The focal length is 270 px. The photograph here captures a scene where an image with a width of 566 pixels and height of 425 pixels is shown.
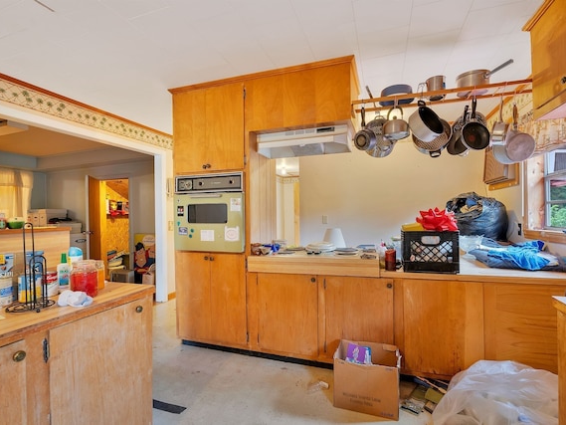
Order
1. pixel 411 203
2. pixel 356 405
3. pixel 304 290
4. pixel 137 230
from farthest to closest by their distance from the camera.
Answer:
pixel 137 230 > pixel 411 203 > pixel 304 290 > pixel 356 405

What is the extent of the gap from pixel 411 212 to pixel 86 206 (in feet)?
18.3

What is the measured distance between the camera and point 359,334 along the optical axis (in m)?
2.07

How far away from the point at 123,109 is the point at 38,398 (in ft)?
9.86

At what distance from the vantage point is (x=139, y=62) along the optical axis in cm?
221

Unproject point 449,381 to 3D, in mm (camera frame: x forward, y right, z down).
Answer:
(1909, 1180, 1198)

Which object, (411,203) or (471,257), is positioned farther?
(411,203)

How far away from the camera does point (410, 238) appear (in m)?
1.98

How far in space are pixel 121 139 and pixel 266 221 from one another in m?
2.23

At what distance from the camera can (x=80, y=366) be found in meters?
1.18

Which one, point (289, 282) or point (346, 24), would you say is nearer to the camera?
point (346, 24)

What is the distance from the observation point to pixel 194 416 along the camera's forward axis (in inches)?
68.1

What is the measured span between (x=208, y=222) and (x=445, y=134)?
6.96ft

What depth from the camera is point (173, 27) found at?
1800 millimetres

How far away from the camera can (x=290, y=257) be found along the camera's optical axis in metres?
2.26

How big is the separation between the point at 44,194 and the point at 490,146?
745 cm

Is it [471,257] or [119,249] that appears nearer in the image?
[471,257]

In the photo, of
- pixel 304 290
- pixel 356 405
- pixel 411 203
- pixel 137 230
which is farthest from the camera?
pixel 137 230

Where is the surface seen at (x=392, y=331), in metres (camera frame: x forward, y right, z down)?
(2.01, 0.81, 0.89)

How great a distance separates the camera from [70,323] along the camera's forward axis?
115cm

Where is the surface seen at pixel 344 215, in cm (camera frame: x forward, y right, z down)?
(398, 91, 4)

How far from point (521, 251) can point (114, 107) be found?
415 centimetres

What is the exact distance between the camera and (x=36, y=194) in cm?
559
